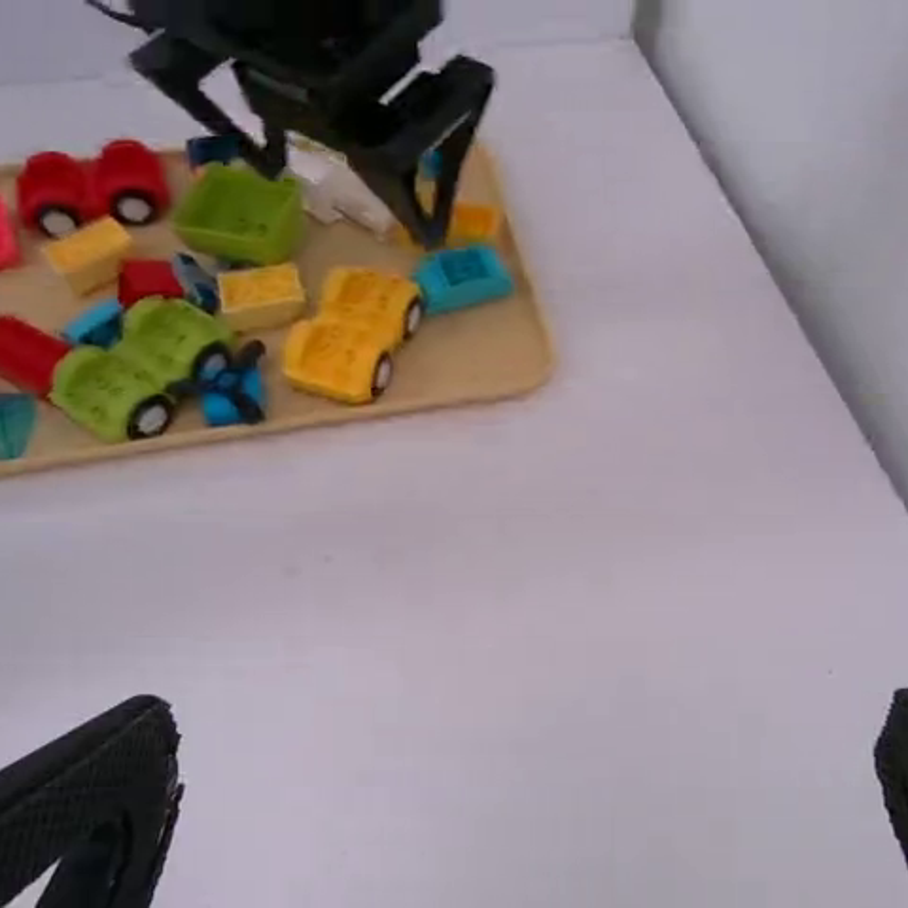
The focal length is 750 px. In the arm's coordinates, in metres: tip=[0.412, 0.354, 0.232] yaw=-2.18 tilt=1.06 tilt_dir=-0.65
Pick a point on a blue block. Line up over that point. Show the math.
Blue block: at (456, 279)
Where the gripper would land: (487, 899)
Gap right in the image ≈ -0.032 m
Gap up in the image ≈ 0.347 m
Image right, in the arm's axes = (cos(yaw), sin(yaw)) = (cos(-2.18), sin(-2.18)) = (-0.572, -0.820)
Image up, in the arm's axes = (-sin(yaw), cos(yaw)) = (0.820, -0.572)
Move = gap right × image right + gap up × image up = -0.032 × (-0.572, -0.820) + 0.347 × (0.820, -0.572) = (0.303, -0.172) m
Target = tip + move = (0.412, 0.354) + (0.303, -0.172) = (0.715, 0.182) m
Distance to move = √(0.303² + (-0.172)²) = 0.348 m
Lined up before moving (within 0.02 m)? 0.348 ≥ 0.02, so no
